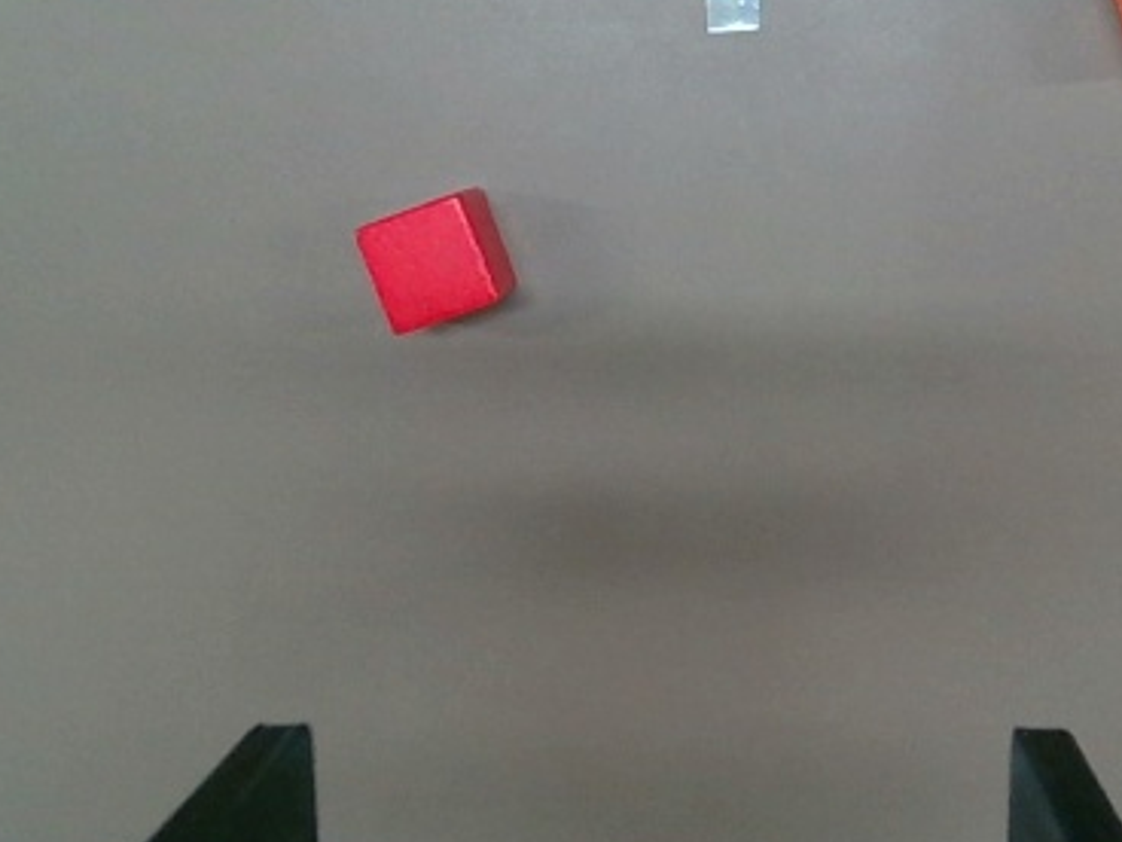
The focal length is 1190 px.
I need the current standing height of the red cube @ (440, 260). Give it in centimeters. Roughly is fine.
5
